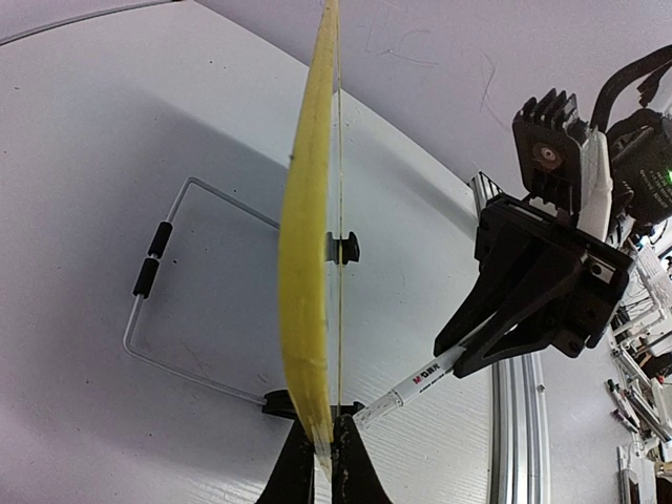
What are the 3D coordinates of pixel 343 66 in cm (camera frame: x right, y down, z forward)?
(3.2, -34.1, 62.4)

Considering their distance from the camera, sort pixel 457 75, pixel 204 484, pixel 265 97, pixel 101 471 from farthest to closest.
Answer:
pixel 457 75 > pixel 265 97 > pixel 204 484 > pixel 101 471

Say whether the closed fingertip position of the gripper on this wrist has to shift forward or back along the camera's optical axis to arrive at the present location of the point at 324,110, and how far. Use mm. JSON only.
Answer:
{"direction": "back", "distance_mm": 34}

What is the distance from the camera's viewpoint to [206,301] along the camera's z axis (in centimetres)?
24.4

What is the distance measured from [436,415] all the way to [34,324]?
320mm

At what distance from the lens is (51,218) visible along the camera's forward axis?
0.207 meters

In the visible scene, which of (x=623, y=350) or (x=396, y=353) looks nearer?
(x=396, y=353)

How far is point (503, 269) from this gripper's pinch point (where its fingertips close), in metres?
0.125

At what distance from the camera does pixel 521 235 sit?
17.4cm

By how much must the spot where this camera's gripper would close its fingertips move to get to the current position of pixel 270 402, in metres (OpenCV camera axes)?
(-0.037, 0.051, 0.124)

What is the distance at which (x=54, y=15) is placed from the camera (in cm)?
34.4

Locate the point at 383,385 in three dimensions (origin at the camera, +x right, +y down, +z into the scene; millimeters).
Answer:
(47, 116, 278)

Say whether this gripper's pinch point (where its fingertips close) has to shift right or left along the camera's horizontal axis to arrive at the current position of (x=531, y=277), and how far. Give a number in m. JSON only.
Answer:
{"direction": "right", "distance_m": 0.100}

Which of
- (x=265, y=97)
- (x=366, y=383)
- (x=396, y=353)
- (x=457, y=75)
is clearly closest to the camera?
(x=366, y=383)

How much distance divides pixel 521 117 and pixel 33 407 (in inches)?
11.19

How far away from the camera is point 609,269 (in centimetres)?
14.7

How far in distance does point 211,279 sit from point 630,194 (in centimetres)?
29.9

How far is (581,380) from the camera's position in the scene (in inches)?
18.48

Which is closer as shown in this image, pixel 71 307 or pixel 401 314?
pixel 71 307

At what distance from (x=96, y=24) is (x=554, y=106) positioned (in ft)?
1.820

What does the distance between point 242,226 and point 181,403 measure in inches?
6.29

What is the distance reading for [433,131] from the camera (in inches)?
25.91

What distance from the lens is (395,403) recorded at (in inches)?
5.59

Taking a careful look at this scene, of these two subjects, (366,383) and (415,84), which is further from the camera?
(415,84)

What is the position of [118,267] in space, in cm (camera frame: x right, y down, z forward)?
(-14.5, 1.5, 21.9)

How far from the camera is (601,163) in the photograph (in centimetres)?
12.7

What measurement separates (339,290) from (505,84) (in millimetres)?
525
